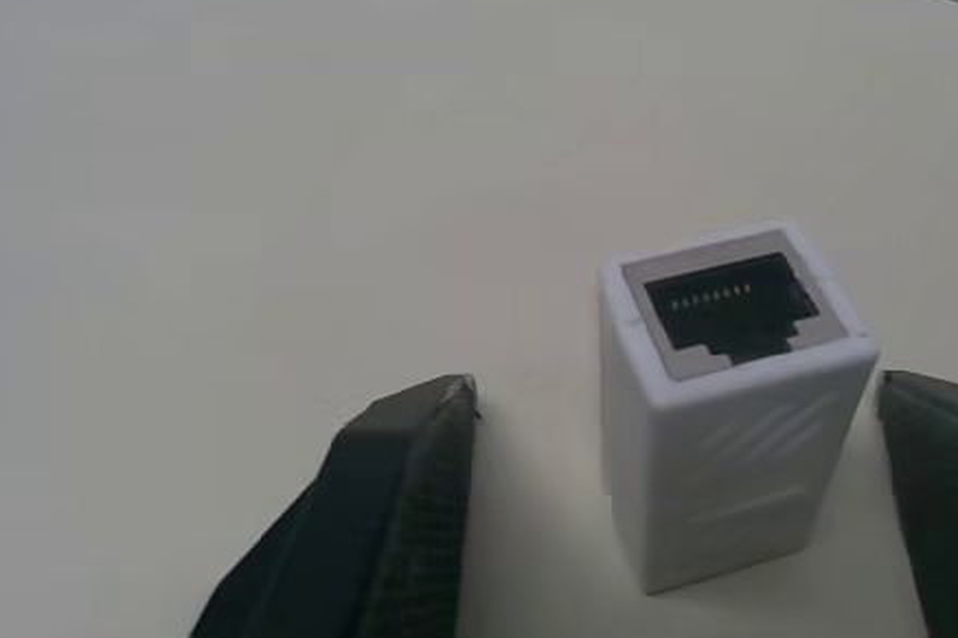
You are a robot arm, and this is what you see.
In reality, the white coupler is 27 millimetres wide.
